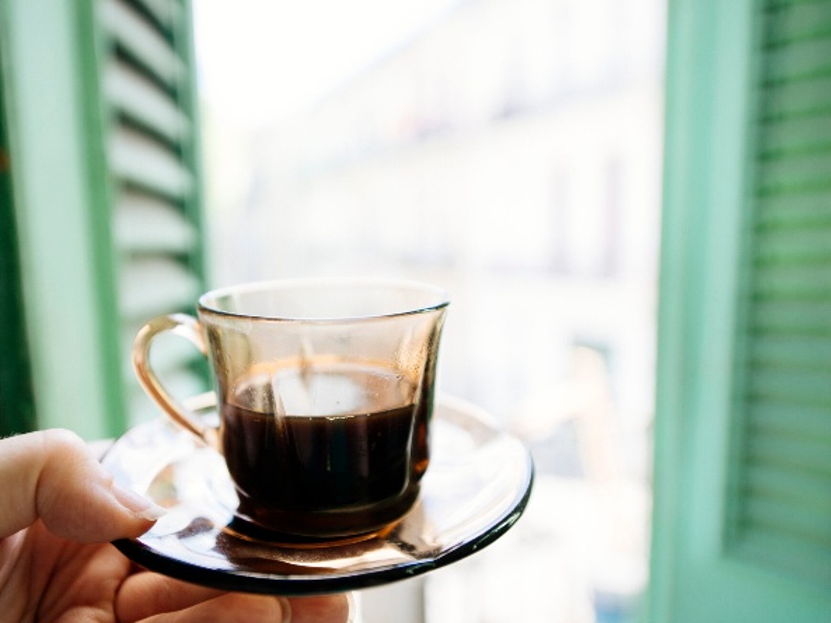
(1) Let me check the distance from the glass coffee cup at x=316, y=396 to the coffee cup handle at x=154, y=382.
Solution: 5.0 cm.
(2) What distance separates the glass coffee cup at x=316, y=396 from the camera?
Solution: 17.6 cm.
(3) Pixel x=35, y=307 — depth?
Solution: 25.3 cm.
(4) Need depth of the coffee cup handle from the camera.
Solution: 19.7 cm.
(5) Estimate depth: pixel x=32, y=137.
Solution: 24.8 cm.
